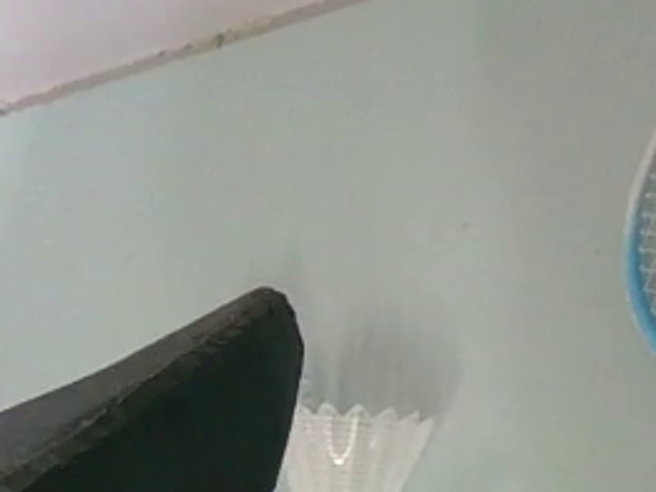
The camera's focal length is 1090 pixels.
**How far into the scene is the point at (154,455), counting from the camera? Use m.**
About 0.114 m

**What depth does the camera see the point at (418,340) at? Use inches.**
About 19.6 in

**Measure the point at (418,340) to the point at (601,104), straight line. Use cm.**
About 14.6 cm

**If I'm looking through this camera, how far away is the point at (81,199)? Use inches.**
About 26.8 in

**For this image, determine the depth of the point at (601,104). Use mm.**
About 517 mm

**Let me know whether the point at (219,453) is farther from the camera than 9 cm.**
Yes

